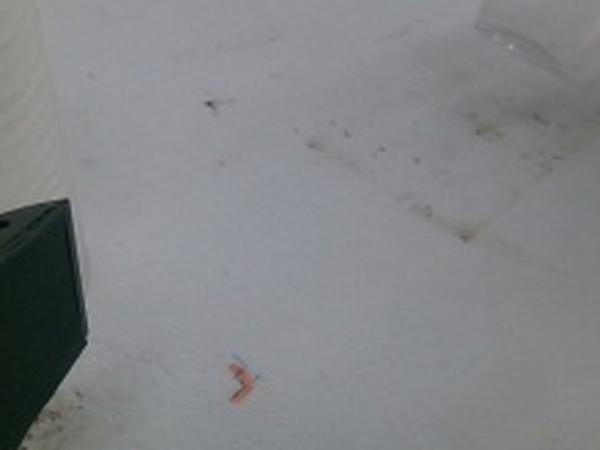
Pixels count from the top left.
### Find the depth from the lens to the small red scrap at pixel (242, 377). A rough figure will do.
About 15 cm.

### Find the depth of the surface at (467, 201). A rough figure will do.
About 21 cm.

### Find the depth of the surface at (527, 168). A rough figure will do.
About 23 cm.

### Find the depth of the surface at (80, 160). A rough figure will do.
About 21 cm.

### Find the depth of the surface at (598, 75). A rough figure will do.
About 31 cm.

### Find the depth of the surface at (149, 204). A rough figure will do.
About 20 cm.

